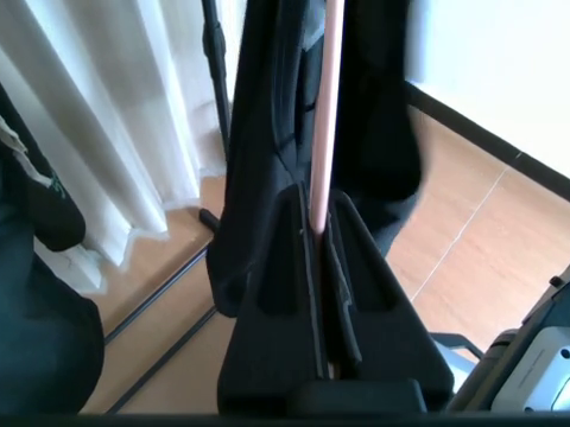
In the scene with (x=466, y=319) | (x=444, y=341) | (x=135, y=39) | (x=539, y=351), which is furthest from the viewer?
(x=466, y=319)

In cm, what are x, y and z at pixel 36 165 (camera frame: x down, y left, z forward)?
(-5.7, 29.5, 45.3)

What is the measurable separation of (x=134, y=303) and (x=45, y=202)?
0.749 meters

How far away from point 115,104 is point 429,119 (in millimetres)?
1235

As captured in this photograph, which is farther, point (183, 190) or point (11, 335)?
point (183, 190)

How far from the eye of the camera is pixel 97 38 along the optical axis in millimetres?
675

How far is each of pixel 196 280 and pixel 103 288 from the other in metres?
0.285

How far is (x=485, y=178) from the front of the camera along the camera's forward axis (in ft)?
4.774

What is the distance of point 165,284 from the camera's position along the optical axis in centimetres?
119.3

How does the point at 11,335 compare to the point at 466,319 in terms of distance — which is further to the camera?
the point at 466,319

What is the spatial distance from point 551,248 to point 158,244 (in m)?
1.334

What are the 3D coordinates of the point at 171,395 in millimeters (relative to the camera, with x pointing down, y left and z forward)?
(495, 307, 1038)

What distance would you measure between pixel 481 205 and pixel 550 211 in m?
0.247

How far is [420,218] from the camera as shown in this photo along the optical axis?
1357 mm

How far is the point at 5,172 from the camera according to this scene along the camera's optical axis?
39.3 cm

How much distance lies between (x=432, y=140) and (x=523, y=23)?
0.486 meters

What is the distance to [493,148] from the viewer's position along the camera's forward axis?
1488 mm

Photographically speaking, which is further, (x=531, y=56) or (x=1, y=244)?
(x=531, y=56)

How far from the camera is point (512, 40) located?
47.84 inches

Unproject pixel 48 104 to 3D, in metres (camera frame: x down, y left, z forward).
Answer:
(-0.201, 0.437, 0.704)

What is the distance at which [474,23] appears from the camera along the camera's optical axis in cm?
126.7

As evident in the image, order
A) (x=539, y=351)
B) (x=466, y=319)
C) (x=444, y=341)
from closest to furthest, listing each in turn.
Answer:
(x=539, y=351), (x=444, y=341), (x=466, y=319)

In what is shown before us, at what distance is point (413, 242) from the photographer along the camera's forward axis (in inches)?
51.78
